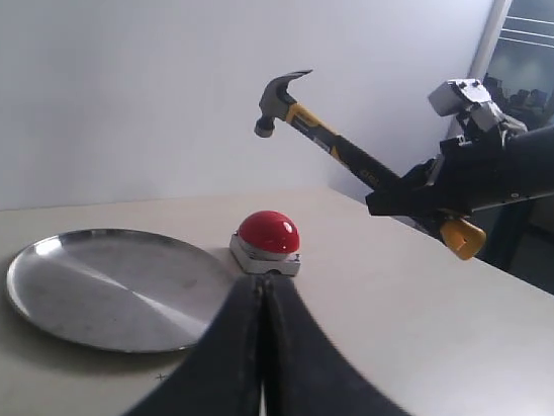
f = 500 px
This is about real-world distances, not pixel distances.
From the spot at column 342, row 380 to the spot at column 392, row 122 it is 1.278 metres.
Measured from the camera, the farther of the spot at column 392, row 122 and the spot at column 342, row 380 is the spot at column 392, row 122.
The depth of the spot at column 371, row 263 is 0.839 metres.
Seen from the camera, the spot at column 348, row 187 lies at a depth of 1.283 metres.
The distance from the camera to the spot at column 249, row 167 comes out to 1.003 metres.
